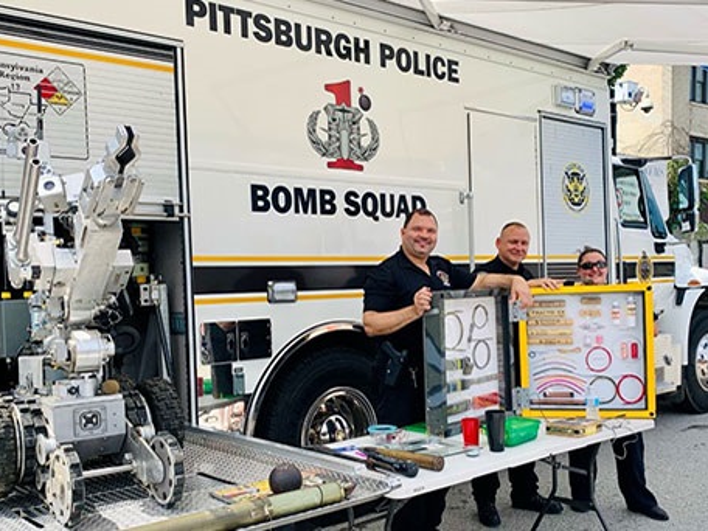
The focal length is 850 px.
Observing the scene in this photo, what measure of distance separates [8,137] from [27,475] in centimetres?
140

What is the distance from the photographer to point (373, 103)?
5360mm

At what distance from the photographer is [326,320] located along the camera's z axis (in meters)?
5.05

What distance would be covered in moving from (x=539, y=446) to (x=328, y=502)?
133 centimetres

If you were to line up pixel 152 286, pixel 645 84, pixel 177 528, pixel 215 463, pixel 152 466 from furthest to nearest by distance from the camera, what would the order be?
pixel 645 84 > pixel 152 286 > pixel 215 463 > pixel 152 466 > pixel 177 528

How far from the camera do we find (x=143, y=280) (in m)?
4.54

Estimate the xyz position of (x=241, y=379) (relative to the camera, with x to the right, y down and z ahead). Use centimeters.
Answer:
(-61, 62, 460)

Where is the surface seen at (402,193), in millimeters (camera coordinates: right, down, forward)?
(316, -467, 5532)

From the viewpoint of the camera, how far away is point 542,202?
6.49 meters

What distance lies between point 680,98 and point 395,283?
74.9ft

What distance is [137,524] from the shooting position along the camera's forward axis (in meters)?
2.74

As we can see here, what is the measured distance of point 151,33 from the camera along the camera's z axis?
4.29m

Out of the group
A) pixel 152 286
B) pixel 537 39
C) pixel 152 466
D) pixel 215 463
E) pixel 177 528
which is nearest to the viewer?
pixel 177 528

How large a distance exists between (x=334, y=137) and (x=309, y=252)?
724 mm

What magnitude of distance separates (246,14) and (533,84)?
8.52 ft

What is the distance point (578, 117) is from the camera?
6869mm

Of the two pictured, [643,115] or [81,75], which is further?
[643,115]

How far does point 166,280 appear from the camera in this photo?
452 cm

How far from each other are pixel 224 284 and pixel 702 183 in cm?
2324

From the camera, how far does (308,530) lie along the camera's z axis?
12.1 ft

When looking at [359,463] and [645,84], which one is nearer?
[359,463]

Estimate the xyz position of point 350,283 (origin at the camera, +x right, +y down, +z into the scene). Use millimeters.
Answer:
(-24, 109, 5216)

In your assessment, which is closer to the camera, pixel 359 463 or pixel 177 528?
pixel 177 528
